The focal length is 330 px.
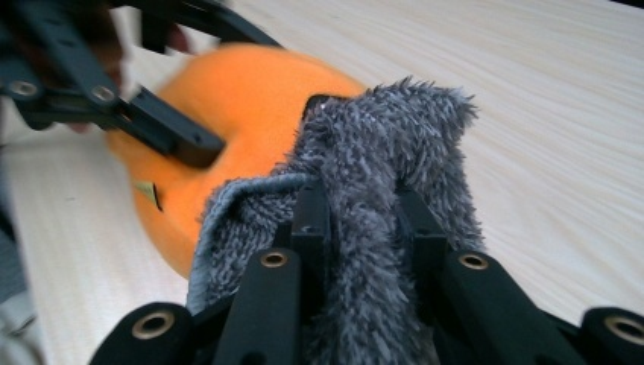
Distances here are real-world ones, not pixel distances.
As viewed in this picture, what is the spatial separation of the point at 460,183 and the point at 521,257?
0.348ft

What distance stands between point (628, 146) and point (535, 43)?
153 mm

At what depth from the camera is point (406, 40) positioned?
1.135ft

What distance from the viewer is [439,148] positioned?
3.80 inches

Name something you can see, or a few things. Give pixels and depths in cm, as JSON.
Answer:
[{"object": "grey fluffy cloth", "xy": [380, 152], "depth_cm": 9.1}]

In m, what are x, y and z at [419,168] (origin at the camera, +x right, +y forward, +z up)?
(0.029, 0.096, 0.004)

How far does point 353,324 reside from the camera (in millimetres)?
68

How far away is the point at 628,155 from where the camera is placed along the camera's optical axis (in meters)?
0.22

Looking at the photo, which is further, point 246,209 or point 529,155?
point 529,155

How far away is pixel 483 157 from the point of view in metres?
0.23

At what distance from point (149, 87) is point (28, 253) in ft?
0.57

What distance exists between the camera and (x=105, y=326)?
164 millimetres

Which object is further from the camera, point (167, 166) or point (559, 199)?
point (559, 199)

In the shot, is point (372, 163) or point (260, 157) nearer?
point (372, 163)

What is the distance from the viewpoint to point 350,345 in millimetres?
66

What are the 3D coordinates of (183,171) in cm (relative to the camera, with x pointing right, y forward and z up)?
(-5.1, 12.2, 0.4)

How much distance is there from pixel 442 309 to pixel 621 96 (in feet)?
1.02

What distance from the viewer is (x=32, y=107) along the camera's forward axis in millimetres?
115
